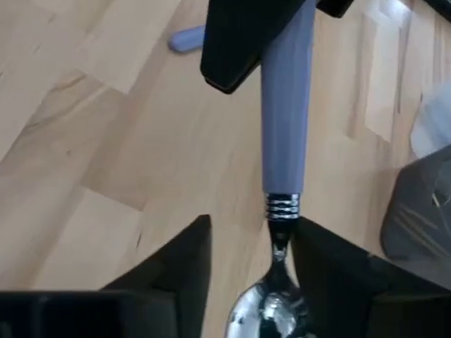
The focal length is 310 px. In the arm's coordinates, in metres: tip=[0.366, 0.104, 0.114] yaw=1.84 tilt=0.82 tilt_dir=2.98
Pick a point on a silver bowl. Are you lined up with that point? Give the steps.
Silver bowl: pixel (269, 310)
Where the gripper would land if it went straight down: (166, 257)
Offset right in the picture ≈ 0.012 m
Offset up in the picture ≈ -0.029 m
Picture right, in the arm's axes = (cos(yaw), sin(yaw)) = (cos(1.84), sin(1.84)) = (-0.266, 0.964)
Picture up, in the arm's axes = (-sin(yaw), cos(yaw)) = (-0.964, -0.266)
Move = offset right × picture right + offset up × picture up = 0.012 × (-0.266, 0.964) + (-0.029) × (-0.964, -0.266) = (0.025, 0.019) m
Target = tip + move = (0.366, 0.104) + (0.025, 0.019) = (0.391, 0.123) m
Length of the move = √(0.025² + 0.019²) = 0.031 m
Lined up (within 0.02 m)? 0.031 ≥ 0.02, so no
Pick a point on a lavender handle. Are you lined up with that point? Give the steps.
Lavender handle: pixel (287, 112)
Where the gripper would land if it went straight down: (166, 257)
Offset right in the picture ≈ 0.002 m
Offset up in the picture ≈ 0.035 m
Picture right, in the arm's axes = (cos(yaw), sin(yaw)) = (cos(1.84), sin(1.84)) = (-0.266, 0.964)
Picture up, in the arm's axes = (-sin(yaw), cos(yaw)) = (-0.964, -0.266)
Move = offset right × picture right + offset up × picture up = 0.002 × (-0.266, 0.964) + 0.035 × (-0.964, -0.266) = (-0.034, -0.007) m
Target = tip + move = (0.366, 0.104) + (-0.034, -0.007) = (0.332, 0.097) m
Length of the move = √((-0.034)² + (-0.007)²) = 0.035 m
Lined up (within 0.02 m)? 0.035 ≥ 0.02, so no
